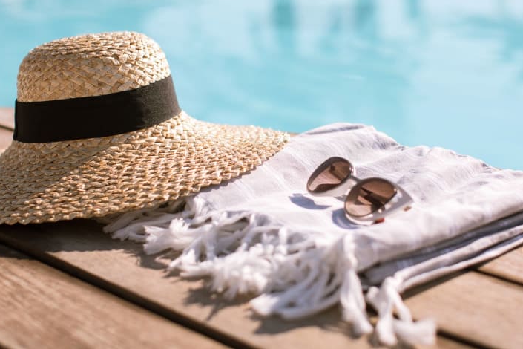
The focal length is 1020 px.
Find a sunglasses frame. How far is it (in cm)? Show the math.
Location: (357, 181)
Endpoints: (311, 174), (407, 209)
Span in the image = √((407 − 311)² + (209 − 174)²) = 102 px
Real span ≈ 12.0 cm
Distance from the camera = focal length × real span / span in the image = 1020 × 12.0 / 102 = 120.0 cm
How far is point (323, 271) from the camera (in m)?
1.09
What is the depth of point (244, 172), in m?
1.32
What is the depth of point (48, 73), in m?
1.33
